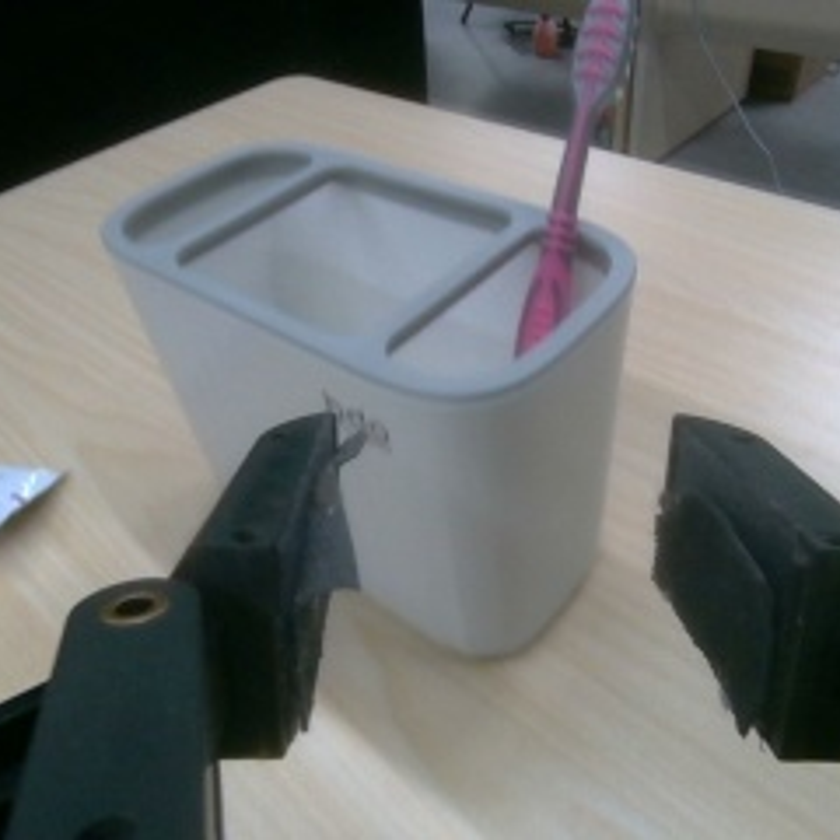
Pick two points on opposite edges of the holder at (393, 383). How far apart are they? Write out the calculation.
Physical size: about 14.3 cm
Edges: (144, 327), (608, 462)
Size in pixels = sqrt((608 - 144)^2 + (462 - 327)^2) = 483 px
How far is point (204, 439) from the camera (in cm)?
26.8
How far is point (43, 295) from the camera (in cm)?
41.4
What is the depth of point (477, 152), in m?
0.497
